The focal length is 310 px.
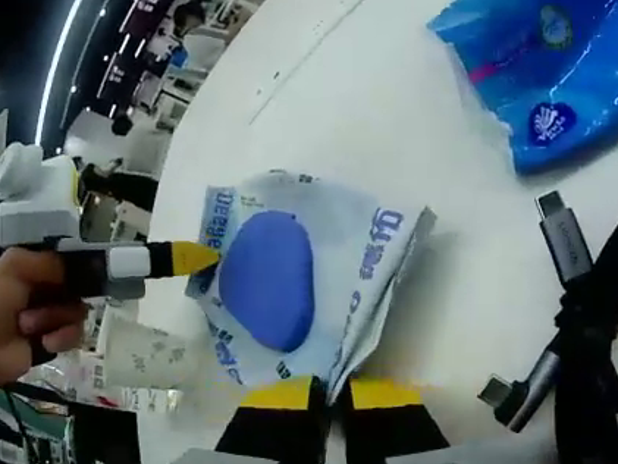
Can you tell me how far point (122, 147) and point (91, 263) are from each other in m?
2.815

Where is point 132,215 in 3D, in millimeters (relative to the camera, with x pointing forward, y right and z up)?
(3875, -2486, 258)

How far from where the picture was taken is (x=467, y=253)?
0.327 ft

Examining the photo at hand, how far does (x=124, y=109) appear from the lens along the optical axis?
112.98 inches

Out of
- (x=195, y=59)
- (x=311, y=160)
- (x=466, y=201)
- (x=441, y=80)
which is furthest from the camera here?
(x=195, y=59)

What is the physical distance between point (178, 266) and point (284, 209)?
0.088m

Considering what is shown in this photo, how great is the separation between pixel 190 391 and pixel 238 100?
367mm

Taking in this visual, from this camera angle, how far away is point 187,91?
10.850ft

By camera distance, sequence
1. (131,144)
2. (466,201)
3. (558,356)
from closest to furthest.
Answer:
(558,356) → (466,201) → (131,144)

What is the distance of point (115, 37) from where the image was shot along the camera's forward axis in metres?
3.692

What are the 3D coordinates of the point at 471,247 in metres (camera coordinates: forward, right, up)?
(0.099, 0.057, -0.005)

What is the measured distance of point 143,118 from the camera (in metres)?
2.387

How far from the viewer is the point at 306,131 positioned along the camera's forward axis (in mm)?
218

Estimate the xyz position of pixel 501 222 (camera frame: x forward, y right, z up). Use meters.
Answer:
(0.092, 0.066, 0.004)

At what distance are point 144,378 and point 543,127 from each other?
0.297 meters

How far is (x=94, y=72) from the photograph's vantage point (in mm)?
3924

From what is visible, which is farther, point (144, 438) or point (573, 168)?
point (144, 438)

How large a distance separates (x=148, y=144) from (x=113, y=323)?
106.13 inches

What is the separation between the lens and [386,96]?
0.527ft

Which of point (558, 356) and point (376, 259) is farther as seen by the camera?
point (376, 259)

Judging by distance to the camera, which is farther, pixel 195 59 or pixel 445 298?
pixel 195 59

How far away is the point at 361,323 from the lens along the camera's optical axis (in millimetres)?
107

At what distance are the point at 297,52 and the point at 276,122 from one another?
10.3cm
